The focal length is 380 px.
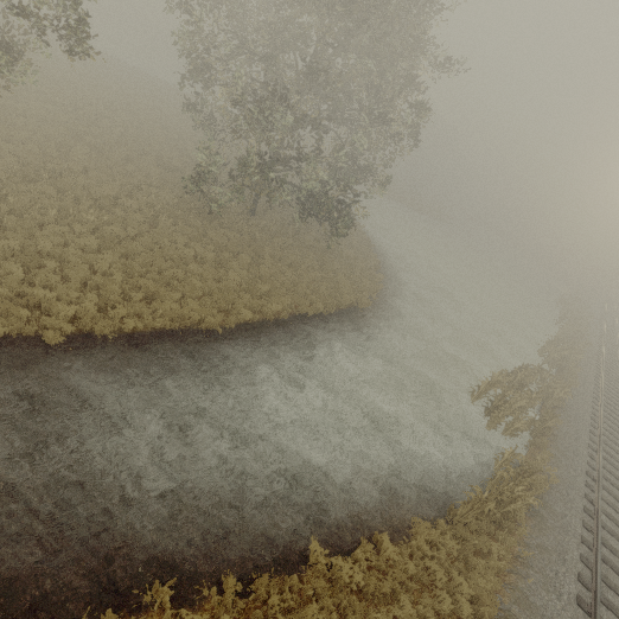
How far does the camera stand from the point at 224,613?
739cm

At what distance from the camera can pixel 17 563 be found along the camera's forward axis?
21.9 ft

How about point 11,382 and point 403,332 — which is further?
point 403,332

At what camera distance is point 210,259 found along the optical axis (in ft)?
58.0

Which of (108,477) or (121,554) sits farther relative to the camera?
(108,477)

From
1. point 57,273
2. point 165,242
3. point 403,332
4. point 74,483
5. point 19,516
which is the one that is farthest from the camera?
point 403,332

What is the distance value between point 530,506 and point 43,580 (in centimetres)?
1518

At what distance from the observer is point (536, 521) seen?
14.1m

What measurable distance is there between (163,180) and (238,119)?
783 centimetres

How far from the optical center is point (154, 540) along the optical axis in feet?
26.6

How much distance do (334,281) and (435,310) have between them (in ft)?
32.6

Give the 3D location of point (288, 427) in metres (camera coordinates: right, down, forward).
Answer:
(-0.74, 3.99, 12.74)

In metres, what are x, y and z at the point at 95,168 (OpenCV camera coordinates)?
(-11.88, -7.76, 20.19)

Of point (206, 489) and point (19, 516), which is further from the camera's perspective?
point (206, 489)

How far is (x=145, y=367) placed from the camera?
38.3 feet

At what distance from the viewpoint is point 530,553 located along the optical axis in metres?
12.5

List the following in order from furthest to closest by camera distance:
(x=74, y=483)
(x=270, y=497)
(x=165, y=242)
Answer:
(x=165, y=242) → (x=270, y=497) → (x=74, y=483)

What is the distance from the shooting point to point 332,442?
43.2 ft

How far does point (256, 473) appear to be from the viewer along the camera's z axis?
35.2 feet
